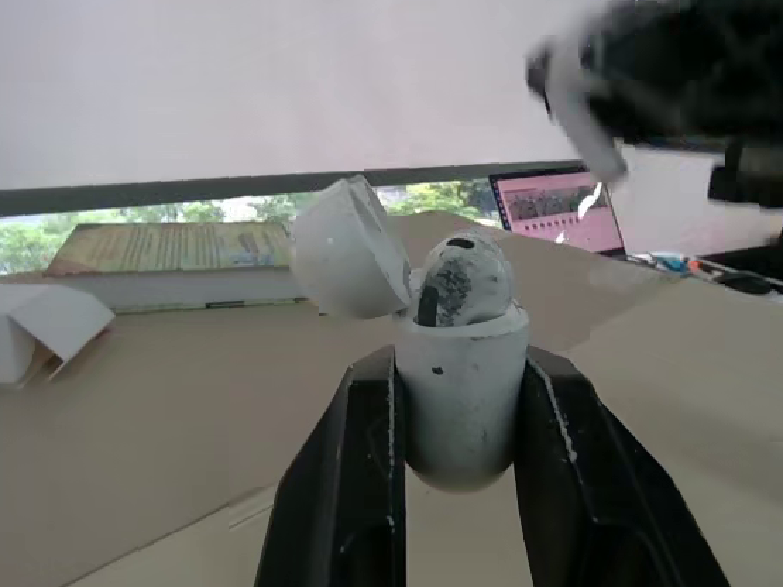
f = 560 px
**Question:** Report the depth value at the lid. Roughly is fine. Write numbers in words.
**Answer:** three inches

